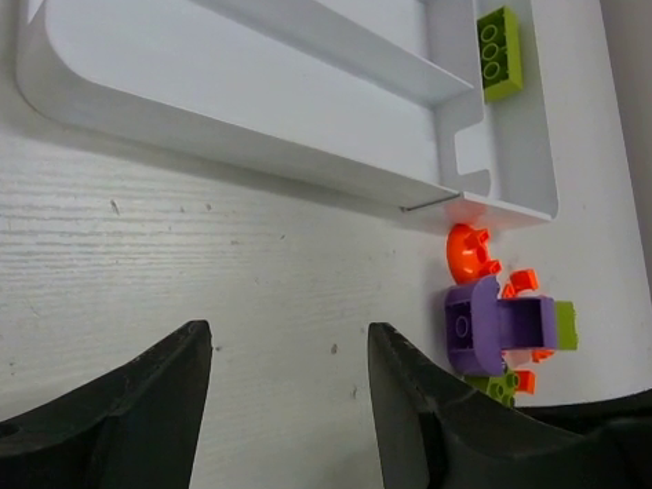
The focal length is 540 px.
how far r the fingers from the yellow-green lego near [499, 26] 0.369 metres.
